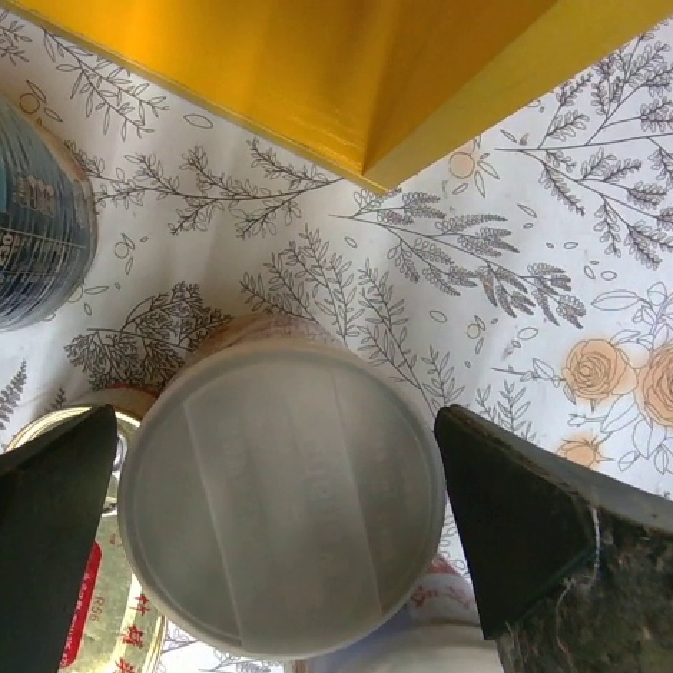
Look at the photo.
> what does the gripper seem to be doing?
It seems to be lining up to grasp the round container with the translucent lid, or already holding it.
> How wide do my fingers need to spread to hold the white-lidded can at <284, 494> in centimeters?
approximately 6.5 centimetres
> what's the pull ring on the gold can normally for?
opening the can
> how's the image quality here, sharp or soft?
It's a bit soft and grainy, but the main objects are still clear.
